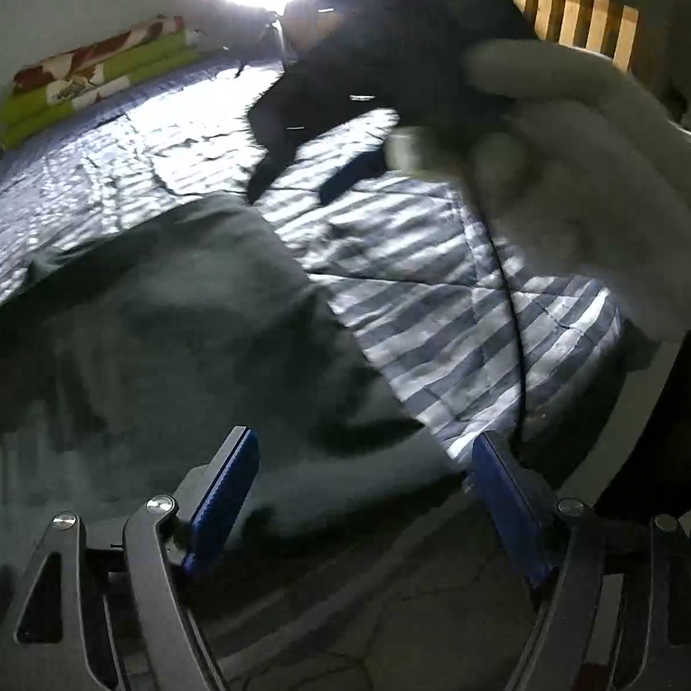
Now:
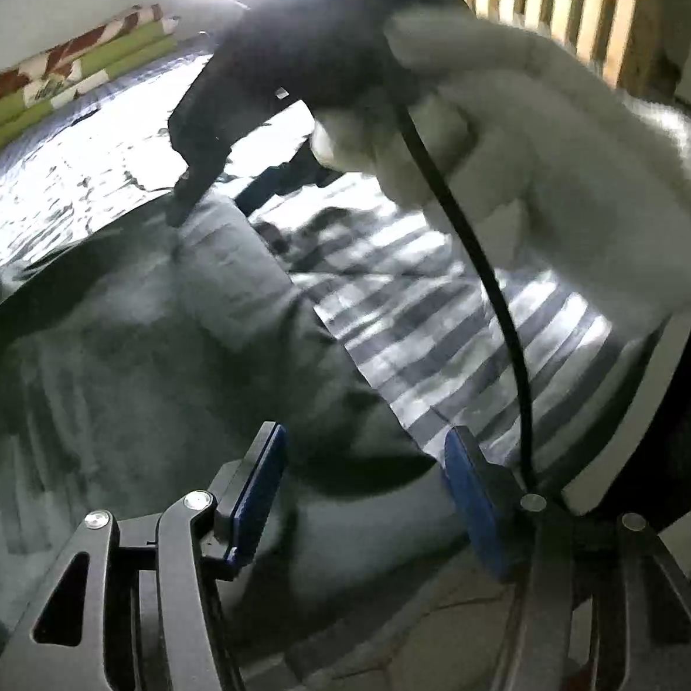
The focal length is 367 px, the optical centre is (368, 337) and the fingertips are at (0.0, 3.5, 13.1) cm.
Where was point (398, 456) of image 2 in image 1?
[392, 420]
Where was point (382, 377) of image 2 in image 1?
[383, 360]
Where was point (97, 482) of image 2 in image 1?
[122, 441]
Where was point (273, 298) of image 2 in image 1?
[292, 291]
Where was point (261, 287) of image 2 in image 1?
[282, 282]
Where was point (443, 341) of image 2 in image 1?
[437, 334]
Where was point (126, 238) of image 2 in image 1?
[158, 235]
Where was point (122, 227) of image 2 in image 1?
[154, 225]
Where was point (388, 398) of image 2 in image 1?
[387, 377]
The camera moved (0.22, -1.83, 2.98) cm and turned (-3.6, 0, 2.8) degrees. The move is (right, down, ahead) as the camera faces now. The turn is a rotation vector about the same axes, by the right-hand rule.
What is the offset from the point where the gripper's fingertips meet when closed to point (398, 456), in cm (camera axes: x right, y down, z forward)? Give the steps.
Match in image 1: (392, 420)
Lens distortion: small
Corrected for the turn = (392, 420) rotated by (3.6, 0, -2.8) degrees = (395, 395)
Parallax in y = 395 - 456 = -61 px
Pixels from centre = 395 - 337 = 58 px
Depth = (focal length * move down - pixels from centre * move ahead) / parallax = (367 * (-1.83) - 58 * 2.98) / (-61) = (-671.61 - 172.84) / (-61) = -844.45 / (-61) = 13.8 cm
Right of the camera ~ 1.2 cm
Down from the camera ~ 4.7 cm
From the fingertips = (right, down, depth) - fingertips = (1.2, 4.7, 13.8) - (0.0, 3.5, 13.1) = (1.2, 1.2, 0.7) cm
Would closing now pinch that exact spot? maybe
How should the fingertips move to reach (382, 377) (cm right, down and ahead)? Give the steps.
Match in image 1: (383, 360)
Lens distortion: small
Corrected for the turn = (383, 360) rotated by (3.6, 0, -2.8) degrees = (384, 336)
Parallax in y = 336 - 377 = -41 px
Pixels from centre = 336 - 337 = -1 px
Depth = (focal length * move down - pixels from centre * move ahead) / parallax = (367 * (-1.83) - (-1) * 2.98) / (-41) = (-671.61 - (-2.98)) / (-41) = -668.63 / (-41) = 16.3 cm
Right of the camera = (x - centre x) * depth / focal length = (382 - 368) * 16.3 / 367 = 0.6 cm
Down from the camera = (y - centre y) * depth / focal length = (377 - 337) * 16.3 / 367 = 1.8 cm
From the fingertips = (right, down, depth) - fingertips = (0.6, 1.8, 16.3) - (0.0, 3.5, 13.1) = (0.6, -1.7, 3.2) cm
Would closing now pinch that exact spot? no
